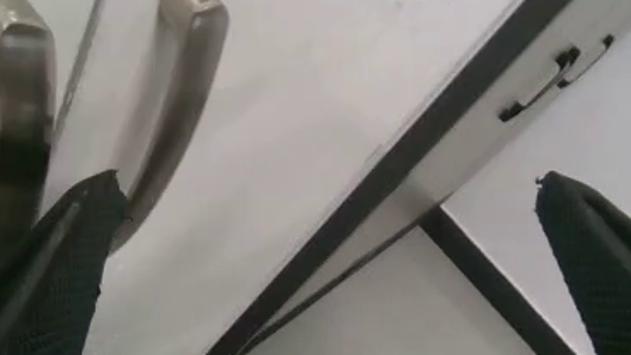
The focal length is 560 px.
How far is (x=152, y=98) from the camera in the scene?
188 millimetres

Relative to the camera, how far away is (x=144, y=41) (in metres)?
0.17

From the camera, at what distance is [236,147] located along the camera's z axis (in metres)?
0.26

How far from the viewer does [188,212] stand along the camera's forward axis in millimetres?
263

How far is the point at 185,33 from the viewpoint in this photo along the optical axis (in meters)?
0.16

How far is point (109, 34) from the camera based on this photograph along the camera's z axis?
0.15 metres
